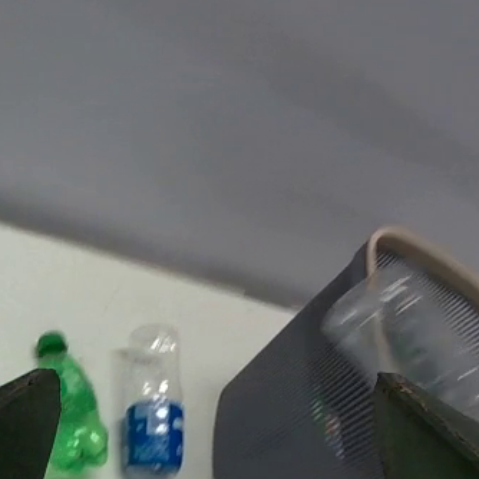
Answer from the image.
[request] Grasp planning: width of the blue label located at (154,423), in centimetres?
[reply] 6.1 centimetres.
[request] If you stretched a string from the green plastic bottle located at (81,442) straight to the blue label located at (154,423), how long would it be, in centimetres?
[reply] 8.4 centimetres.
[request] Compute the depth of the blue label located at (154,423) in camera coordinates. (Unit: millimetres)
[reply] 602 millimetres.
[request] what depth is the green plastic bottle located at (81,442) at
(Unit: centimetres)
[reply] 54.9 centimetres.
